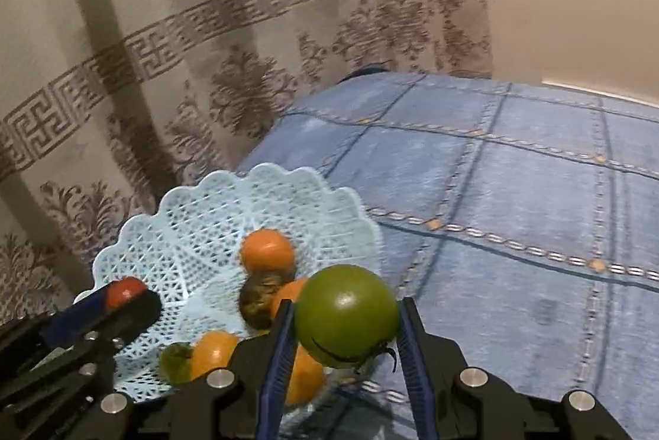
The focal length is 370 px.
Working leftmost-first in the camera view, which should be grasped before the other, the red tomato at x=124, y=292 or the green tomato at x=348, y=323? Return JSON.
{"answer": "the red tomato"}
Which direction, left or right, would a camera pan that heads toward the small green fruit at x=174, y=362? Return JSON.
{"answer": "left"}
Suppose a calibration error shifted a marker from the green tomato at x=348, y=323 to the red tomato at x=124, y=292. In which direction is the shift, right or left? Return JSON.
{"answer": "left"}
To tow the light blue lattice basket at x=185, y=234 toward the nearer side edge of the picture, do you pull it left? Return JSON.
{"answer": "yes"}
